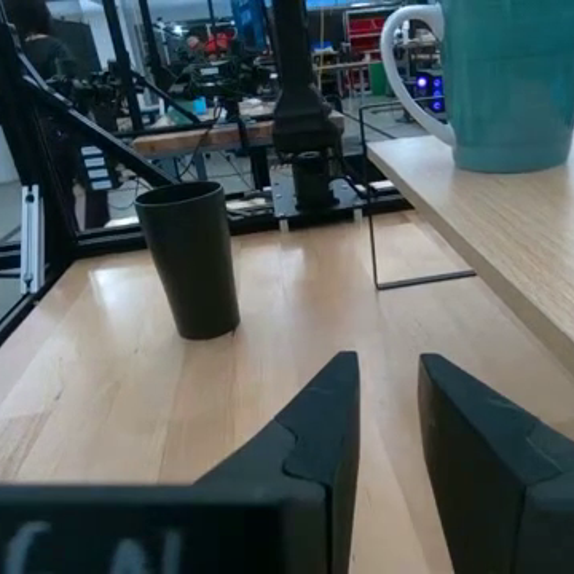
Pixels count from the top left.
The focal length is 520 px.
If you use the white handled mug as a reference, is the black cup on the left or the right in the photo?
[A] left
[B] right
[A]

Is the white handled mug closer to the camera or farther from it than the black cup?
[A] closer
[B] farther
[A]

